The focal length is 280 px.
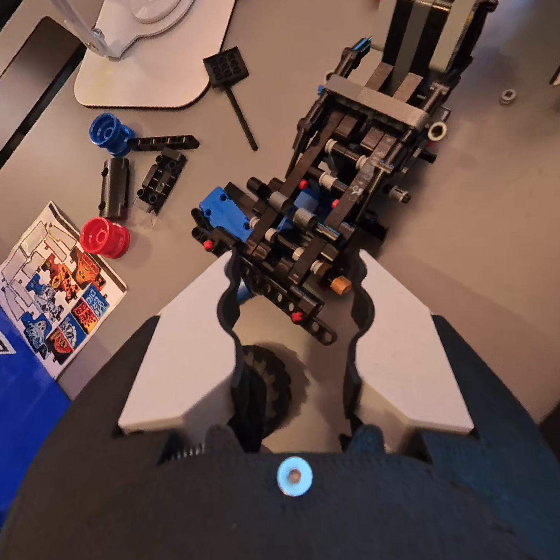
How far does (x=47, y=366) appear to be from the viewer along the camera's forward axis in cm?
25.3

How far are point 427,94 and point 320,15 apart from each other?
160 millimetres

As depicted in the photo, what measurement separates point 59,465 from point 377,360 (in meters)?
0.07

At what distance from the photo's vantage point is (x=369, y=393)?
0.218 ft

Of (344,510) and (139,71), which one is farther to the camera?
(139,71)

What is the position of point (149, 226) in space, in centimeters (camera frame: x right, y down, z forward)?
(-10.9, -4.5, 24.6)

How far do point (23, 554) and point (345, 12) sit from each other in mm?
317

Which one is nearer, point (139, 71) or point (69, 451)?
point (69, 451)

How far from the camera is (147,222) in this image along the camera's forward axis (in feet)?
0.81

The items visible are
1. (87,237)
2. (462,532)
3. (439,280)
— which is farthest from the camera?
(87,237)

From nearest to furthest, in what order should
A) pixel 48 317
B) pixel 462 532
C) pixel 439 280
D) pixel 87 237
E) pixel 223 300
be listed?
pixel 462 532, pixel 223 300, pixel 439 280, pixel 87 237, pixel 48 317

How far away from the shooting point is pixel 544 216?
14.9 cm

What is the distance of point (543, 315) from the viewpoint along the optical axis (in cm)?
14.1

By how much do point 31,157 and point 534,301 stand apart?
460 millimetres

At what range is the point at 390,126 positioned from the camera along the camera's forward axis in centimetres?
13.4

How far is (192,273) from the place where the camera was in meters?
0.22

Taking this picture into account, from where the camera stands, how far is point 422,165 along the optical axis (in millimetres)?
177

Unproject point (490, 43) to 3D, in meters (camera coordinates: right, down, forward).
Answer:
(0.137, -0.153, 0.175)

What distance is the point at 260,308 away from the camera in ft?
0.65

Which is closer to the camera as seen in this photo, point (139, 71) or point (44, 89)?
point (139, 71)

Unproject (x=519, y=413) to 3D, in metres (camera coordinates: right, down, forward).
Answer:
(0.054, 0.030, 0.059)

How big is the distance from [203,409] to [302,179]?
12.0cm
